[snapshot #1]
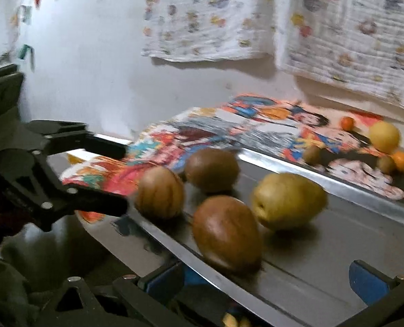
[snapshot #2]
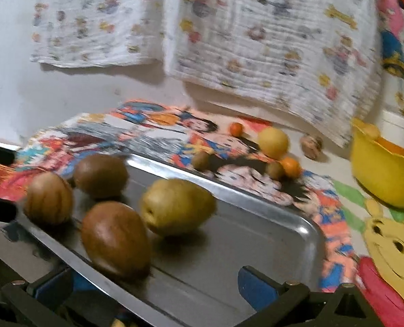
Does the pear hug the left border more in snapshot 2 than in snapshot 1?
yes

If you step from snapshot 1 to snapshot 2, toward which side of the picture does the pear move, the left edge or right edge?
left edge

